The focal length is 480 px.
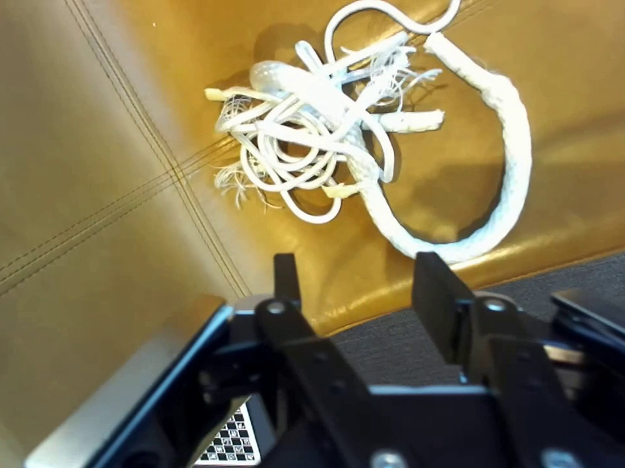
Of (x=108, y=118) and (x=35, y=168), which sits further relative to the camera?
(x=108, y=118)

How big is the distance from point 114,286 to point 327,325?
0.687 feet

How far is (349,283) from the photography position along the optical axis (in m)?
0.451

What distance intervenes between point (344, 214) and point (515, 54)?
18.1cm

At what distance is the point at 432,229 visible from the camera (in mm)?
421

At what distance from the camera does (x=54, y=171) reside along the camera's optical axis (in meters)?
0.336

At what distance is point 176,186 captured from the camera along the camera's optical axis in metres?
0.421

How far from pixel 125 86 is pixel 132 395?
36.6 cm

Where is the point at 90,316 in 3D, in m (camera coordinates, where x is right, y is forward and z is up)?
(-0.156, 0.325, -0.058)

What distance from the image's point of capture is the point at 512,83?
0.379 m

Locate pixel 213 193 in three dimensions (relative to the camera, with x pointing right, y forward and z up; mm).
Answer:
(-92, 436, 38)

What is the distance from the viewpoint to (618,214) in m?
0.389

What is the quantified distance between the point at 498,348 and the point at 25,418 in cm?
28.5

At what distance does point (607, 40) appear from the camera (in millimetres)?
360

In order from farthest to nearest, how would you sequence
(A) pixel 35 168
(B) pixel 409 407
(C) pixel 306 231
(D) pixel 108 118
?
(C) pixel 306 231 > (D) pixel 108 118 > (A) pixel 35 168 > (B) pixel 409 407

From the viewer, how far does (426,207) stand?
0.417m

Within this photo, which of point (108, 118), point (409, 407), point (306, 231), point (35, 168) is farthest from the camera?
point (306, 231)

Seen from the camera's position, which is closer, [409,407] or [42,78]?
[409,407]

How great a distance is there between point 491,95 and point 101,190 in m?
0.312

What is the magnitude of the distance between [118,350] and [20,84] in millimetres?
203

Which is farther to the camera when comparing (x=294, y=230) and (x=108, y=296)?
(x=294, y=230)

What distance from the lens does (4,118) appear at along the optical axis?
31.2cm

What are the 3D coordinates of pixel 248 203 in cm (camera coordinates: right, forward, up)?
(-6.0, 44.2, 2.8)
